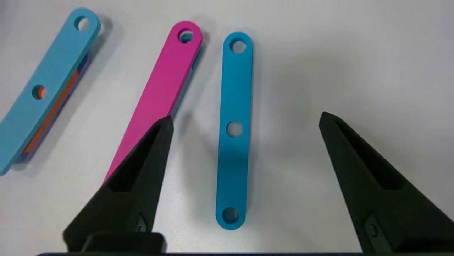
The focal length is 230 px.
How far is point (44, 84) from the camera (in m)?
0.142
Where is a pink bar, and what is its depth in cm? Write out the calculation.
Location: (178, 52)
Edges: (140, 98), (171, 112)
Span in the image = sqrt((171 - 140)**2 + (112 - 98)**2) = 34 px
True span ~ 2.0 cm
Distance from the camera = focal length * true span / span in the image = 230 * 2.0 / 34 = 13.5 cm
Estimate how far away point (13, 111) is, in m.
0.142
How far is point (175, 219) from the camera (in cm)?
14.2
